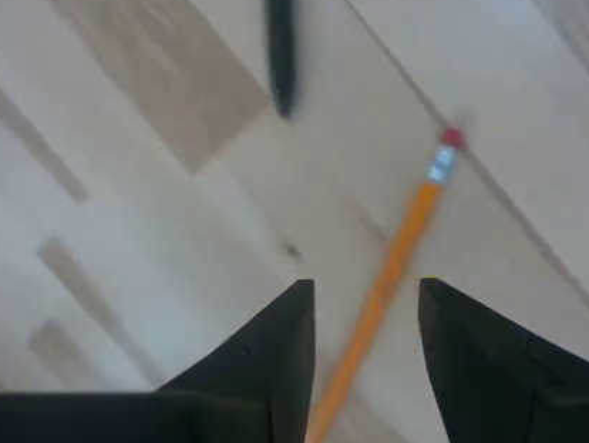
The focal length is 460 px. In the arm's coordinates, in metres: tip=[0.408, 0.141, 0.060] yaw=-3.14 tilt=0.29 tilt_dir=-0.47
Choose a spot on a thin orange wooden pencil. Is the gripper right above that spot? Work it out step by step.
Thin orange wooden pencil: pixel (387, 279)
Going straight down, the gripper lands at: (398, 224)
Offset right in the picture ≈ -0.003 m
Offset up in the picture ≈ -0.022 m
Picture right, in the arm's axes = (cos(yaw), sin(yaw)) = (cos(-3.14), sin(-3.14)) = (-1.000, -0.002)
Picture up, in the arm's axes = (-sin(yaw), cos(yaw)) = (0.002, -1.000)
Move = offset right × picture right + offset up × picture up = -0.003 × (-1.000, -0.002) + (-0.022) × (0.002, -1.000) = (0.003, 0.022) m
New position = tip + move = (0.408, 0.141) + (0.003, 0.022) = (0.411, 0.163) m
Distance to move = √(0.003² + 0.022²) = 0.022 m
Lined up (within 0.02 m)? 0.022 ≥ 0.02, so no
